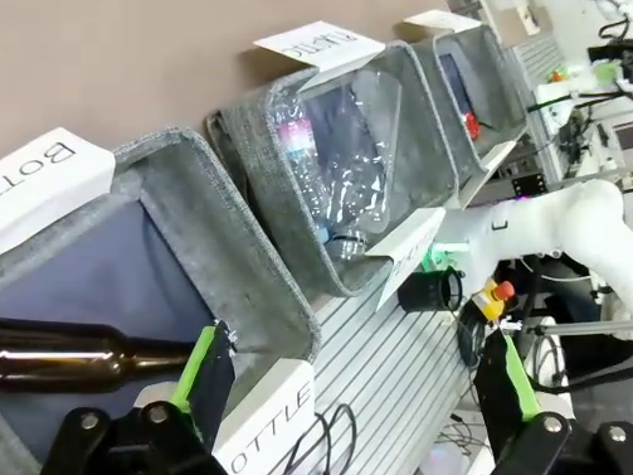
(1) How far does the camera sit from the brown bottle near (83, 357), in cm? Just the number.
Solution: 31.3
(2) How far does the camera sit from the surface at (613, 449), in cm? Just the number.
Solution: 7.9
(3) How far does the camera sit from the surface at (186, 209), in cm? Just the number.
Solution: 39.4
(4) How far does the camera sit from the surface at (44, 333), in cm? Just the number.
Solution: 30.1
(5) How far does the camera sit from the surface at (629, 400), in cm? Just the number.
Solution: 239.0
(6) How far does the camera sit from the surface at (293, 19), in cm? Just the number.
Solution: 55.7
